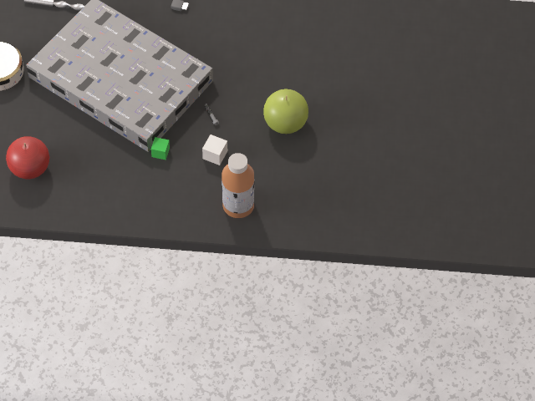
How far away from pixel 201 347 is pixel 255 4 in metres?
0.85

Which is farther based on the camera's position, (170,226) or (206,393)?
(206,393)

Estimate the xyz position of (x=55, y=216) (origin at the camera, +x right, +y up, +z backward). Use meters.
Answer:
(-0.343, -0.026, -2.587)

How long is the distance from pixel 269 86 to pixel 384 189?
0.28 m

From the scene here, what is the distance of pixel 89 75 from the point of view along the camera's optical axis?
268.8 centimetres

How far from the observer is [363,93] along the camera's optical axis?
2.72 meters

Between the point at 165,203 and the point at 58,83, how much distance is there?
28.3cm

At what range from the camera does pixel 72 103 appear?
269.8cm

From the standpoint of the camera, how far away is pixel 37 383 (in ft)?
10.85

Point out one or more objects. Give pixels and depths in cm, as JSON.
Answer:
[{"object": "cube", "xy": [215, 149], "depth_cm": 262.0}]

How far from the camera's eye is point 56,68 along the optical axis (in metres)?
2.69

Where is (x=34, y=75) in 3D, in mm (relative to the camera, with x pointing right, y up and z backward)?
(-395, 212, -2711)

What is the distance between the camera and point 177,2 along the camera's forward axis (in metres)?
2.81

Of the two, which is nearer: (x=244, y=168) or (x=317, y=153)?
(x=244, y=168)

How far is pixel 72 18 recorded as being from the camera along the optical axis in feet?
9.02

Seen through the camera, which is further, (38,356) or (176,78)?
(38,356)

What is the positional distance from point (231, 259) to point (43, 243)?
0.41 metres

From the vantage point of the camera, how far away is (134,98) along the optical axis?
2.66 metres
